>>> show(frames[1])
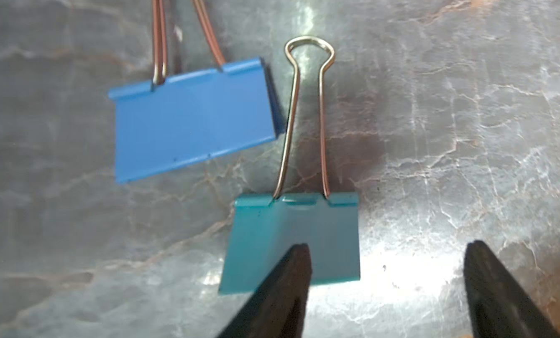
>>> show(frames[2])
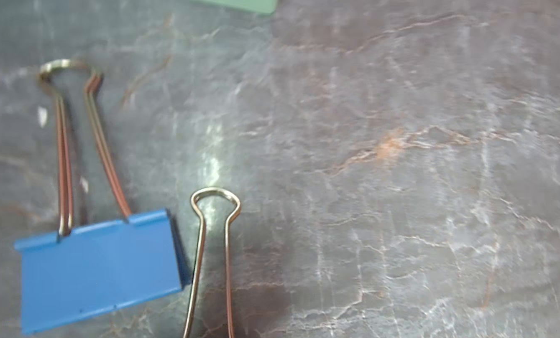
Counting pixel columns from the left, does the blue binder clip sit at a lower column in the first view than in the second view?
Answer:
No.
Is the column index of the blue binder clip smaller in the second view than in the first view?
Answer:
Yes.
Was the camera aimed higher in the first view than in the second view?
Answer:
No.
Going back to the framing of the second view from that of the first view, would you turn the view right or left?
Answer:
Right.
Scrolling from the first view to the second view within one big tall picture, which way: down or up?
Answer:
Up.
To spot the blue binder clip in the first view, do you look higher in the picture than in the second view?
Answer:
Yes.
